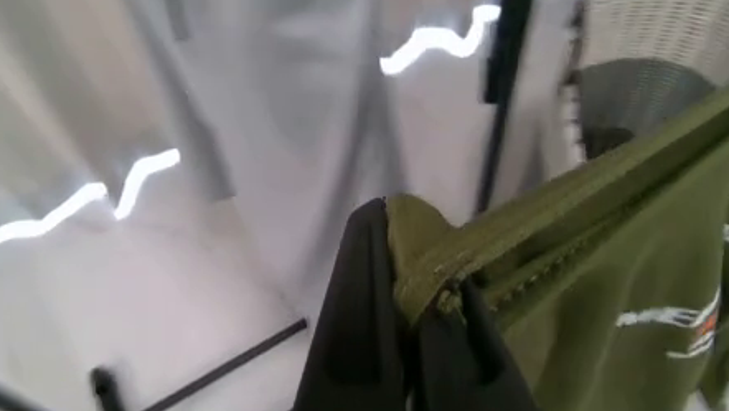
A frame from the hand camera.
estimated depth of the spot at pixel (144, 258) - 115.5 centimeters
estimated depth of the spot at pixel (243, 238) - 117.9 centimeters
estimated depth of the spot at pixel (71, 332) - 104.9 centimeters
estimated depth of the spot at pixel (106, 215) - 122.0 centimeters
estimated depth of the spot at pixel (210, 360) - 100.5 centimeters
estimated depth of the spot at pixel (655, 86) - 105.3 centimeters
